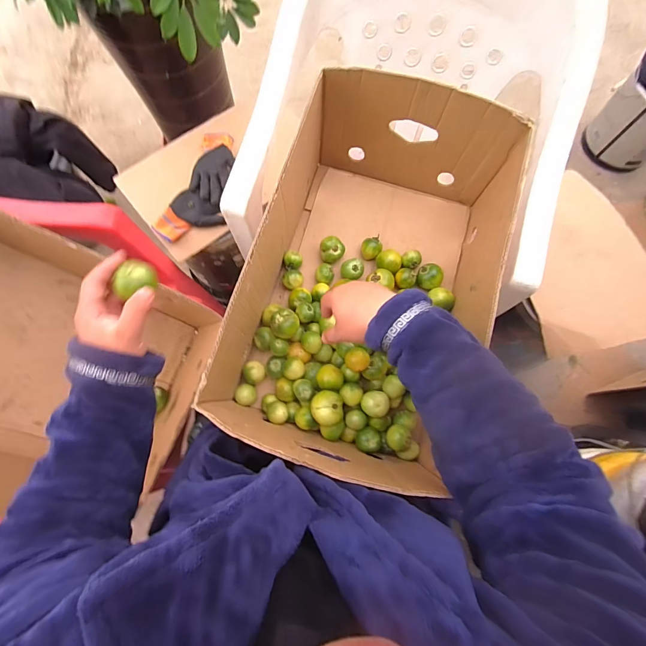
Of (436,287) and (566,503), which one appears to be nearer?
(566,503)

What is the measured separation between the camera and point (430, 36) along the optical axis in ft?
2.053

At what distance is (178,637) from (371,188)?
685 millimetres

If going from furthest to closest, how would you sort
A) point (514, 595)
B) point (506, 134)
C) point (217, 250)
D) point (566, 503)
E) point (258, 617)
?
point (217, 250), point (506, 134), point (566, 503), point (514, 595), point (258, 617)

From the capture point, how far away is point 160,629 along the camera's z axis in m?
0.169

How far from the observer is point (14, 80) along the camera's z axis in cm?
144.0

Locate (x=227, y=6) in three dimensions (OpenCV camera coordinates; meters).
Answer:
(-0.204, -0.675, 0.729)

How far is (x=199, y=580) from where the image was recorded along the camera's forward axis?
194mm

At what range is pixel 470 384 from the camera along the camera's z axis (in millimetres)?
333

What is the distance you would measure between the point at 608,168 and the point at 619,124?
0.177m

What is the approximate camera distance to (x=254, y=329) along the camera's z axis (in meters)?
0.585

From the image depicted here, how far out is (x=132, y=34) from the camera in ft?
2.879

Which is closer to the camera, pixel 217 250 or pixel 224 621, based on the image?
pixel 224 621

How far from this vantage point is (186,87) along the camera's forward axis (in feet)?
3.295

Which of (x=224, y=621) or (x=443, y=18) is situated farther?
(x=443, y=18)

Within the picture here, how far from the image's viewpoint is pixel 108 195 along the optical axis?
1.165 meters

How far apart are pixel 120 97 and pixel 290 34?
1.303 m

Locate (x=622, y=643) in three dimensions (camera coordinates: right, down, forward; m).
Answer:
(0.183, 0.195, 0.208)

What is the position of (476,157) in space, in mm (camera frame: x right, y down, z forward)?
(260, -282, 580)

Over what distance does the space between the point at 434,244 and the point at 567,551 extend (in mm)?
509

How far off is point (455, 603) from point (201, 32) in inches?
35.61

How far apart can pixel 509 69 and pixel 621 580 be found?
2.483 feet

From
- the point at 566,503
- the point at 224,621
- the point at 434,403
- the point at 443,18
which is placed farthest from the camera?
the point at 443,18
